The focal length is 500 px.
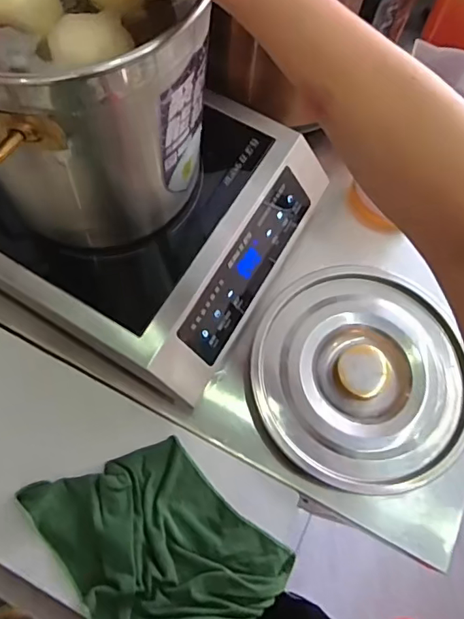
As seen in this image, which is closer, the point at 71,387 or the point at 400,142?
the point at 400,142

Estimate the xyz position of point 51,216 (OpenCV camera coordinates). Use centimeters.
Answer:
(-19.7, -10.2, 52.7)

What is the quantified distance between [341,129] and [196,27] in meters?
0.178

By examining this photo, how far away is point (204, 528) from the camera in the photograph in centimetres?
55.2

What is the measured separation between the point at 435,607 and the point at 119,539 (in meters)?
0.975

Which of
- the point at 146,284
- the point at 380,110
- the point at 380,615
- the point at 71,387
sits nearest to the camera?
the point at 380,110

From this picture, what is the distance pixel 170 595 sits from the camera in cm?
52.4

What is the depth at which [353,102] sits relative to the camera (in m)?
0.266

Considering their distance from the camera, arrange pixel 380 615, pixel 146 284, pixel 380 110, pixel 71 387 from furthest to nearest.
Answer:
pixel 380 615 > pixel 146 284 > pixel 71 387 > pixel 380 110

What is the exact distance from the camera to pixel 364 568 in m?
1.247

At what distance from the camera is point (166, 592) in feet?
1.723

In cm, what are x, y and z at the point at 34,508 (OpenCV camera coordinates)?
(-20.8, 20.8, 53.4)

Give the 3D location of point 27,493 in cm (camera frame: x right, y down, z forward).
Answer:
(-22.0, 19.4, 54.1)

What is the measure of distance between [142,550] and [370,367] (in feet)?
1.088

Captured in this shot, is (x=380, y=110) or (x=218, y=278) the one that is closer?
(x=380, y=110)

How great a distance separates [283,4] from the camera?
0.265 m

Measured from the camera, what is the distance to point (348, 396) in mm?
610

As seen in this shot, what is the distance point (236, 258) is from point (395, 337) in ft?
0.709

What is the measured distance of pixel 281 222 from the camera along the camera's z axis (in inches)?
24.24

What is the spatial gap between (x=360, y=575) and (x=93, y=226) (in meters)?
1.092

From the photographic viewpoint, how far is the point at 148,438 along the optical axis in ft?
2.194

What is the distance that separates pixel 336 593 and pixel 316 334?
89.4 cm

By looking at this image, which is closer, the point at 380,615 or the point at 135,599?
the point at 135,599
